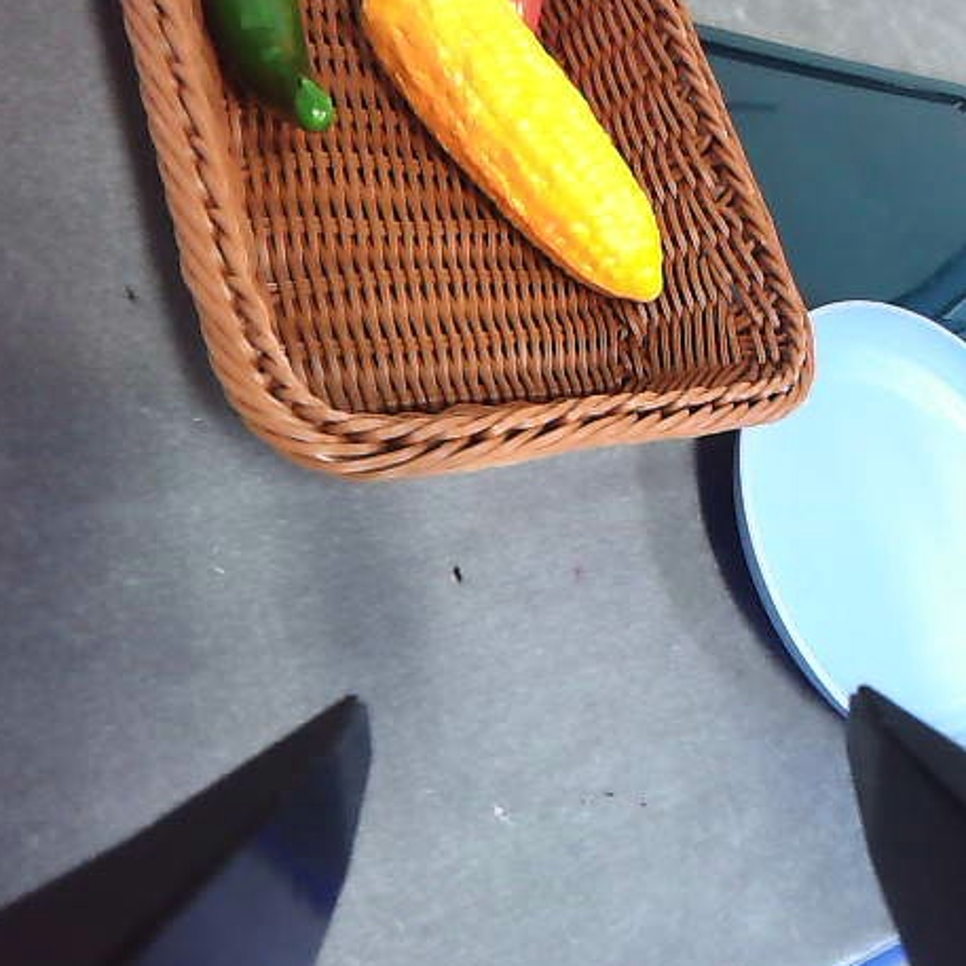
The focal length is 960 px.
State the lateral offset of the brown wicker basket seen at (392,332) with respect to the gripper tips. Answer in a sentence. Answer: The left/right displacement of the brown wicker basket seen at (392,332) relative to the tool tip is 7.1 cm left.
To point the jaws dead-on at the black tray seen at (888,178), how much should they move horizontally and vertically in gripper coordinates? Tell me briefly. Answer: It's 14.2 cm right and 4.6 cm up.
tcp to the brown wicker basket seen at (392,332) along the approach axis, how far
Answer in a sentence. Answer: For the fingertips to be even with the brown wicker basket seen at (392,332), the arm must advance 19.7 cm.
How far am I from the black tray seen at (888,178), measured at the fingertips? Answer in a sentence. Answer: Right now, the black tray seen at (888,178) is 44.5 cm from the gripper tips.
